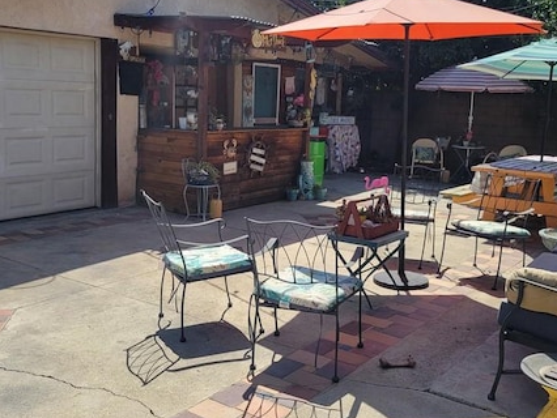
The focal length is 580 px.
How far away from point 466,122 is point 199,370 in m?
10.0

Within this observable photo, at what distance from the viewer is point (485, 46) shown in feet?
39.9

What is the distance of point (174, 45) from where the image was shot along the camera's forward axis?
770 cm

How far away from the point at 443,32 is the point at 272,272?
2.86m

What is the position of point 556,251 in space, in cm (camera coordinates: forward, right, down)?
(467, 221, 33)

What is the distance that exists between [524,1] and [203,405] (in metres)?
12.3

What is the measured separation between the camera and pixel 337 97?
523 inches

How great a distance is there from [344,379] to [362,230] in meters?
1.27

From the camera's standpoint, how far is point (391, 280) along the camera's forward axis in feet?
17.0

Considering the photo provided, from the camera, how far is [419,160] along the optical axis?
38.8 feet

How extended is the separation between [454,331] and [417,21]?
2.23 meters

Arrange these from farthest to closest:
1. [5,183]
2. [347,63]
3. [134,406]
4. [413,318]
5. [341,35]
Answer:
[347,63] → [5,183] → [341,35] → [413,318] → [134,406]

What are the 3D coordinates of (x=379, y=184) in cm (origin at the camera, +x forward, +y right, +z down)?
(474, 82, -20)

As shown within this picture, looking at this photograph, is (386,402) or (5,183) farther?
(5,183)

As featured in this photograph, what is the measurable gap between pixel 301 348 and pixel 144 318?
47.4 inches

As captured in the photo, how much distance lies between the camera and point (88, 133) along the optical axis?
7.65 m

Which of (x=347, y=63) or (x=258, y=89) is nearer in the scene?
(x=258, y=89)

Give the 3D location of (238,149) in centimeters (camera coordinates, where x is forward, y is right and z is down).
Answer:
(838, -57, -86)

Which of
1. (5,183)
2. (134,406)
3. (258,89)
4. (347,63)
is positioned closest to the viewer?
(134,406)

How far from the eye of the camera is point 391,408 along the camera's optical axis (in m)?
3.16

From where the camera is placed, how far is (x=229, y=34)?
7850 mm

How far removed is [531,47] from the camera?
6951 millimetres

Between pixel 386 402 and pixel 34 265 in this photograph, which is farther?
pixel 34 265
